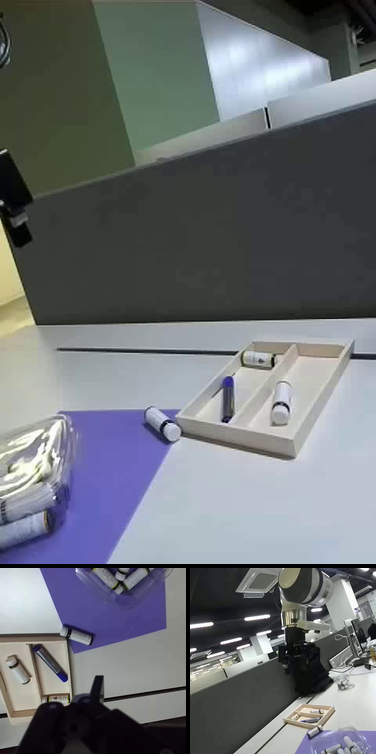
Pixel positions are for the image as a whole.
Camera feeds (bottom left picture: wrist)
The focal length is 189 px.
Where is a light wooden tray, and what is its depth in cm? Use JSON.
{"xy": [23, 638], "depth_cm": 44.3}
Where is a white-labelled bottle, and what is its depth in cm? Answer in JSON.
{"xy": [80, 637], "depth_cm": 45.7}
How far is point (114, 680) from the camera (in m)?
0.593
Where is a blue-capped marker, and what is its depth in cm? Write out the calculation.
Location: (50, 662)
Edge pixels: (35, 645), (68, 679)
Size in the image = √((68 - 35)² + (679 - 645)²) = 47 px
True size ≈ 13.1 cm
Distance from the camera = focal length · true size / size in the image = 189 · 13.1 / 47 = 52.7 cm
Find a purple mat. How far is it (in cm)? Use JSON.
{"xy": [114, 624], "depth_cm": 48.1}
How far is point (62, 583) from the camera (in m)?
0.400
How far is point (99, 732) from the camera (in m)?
0.096
